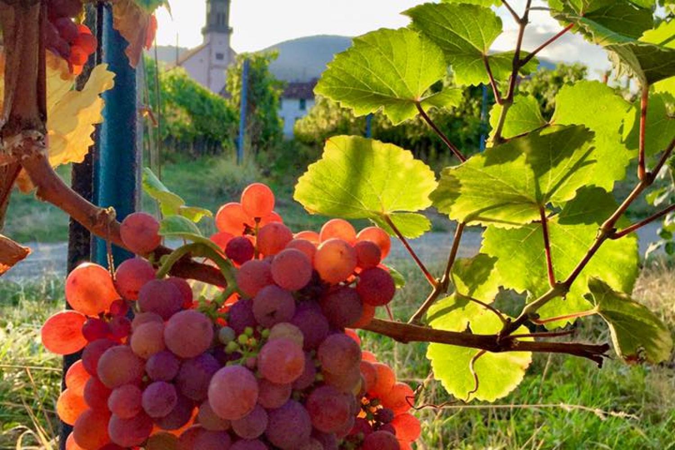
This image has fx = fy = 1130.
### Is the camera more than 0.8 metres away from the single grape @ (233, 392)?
Nope.

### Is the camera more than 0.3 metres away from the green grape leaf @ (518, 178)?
Yep.

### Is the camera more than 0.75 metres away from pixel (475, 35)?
Nope.

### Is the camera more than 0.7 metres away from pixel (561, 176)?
Nope.

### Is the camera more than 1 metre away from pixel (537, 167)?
Nope.

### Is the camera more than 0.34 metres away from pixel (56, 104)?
Yep.

